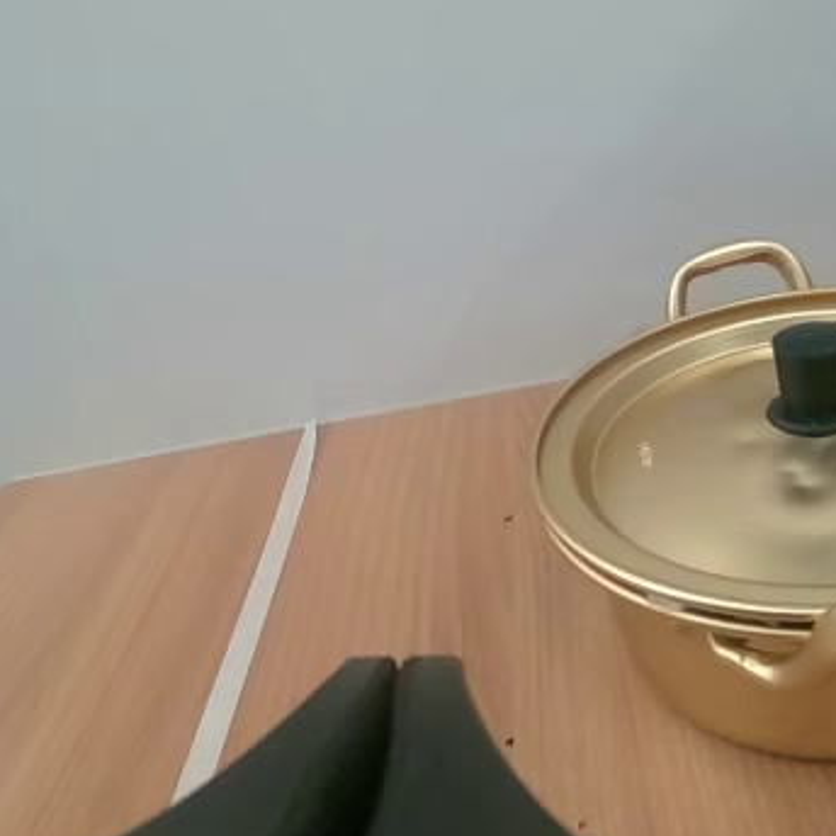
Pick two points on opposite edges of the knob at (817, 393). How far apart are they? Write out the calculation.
Actual size: about 3.2 cm
Opposite edges: (817, 322), (817, 436)
Size in the image = 436 - 322 = 114 px
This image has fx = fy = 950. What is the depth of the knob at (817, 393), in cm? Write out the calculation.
Depth = focal length * actual size / size in the image = 950 * 3.2 / 114 = 26.7 cm
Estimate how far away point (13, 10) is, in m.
0.40
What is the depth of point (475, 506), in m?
0.41
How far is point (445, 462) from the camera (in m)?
0.45
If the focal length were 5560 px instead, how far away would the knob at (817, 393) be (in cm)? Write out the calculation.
Depth = focal length * actual size / size in the image = 5560 * 3.2 / 114 = 156.1 cm
